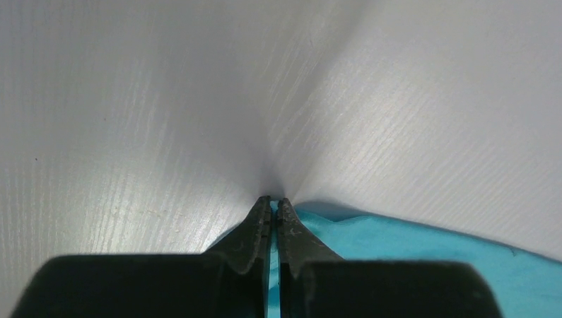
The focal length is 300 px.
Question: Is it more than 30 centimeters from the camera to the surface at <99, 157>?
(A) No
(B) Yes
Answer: (A) No

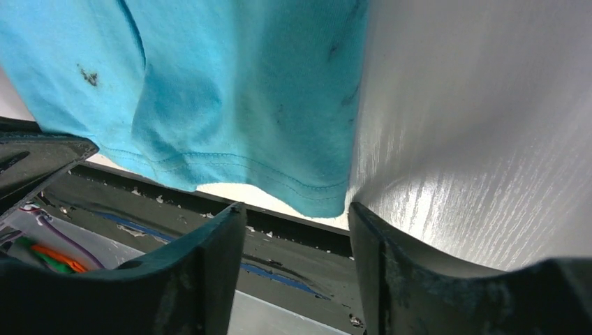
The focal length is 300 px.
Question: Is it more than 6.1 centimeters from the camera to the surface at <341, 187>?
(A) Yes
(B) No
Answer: (A) Yes

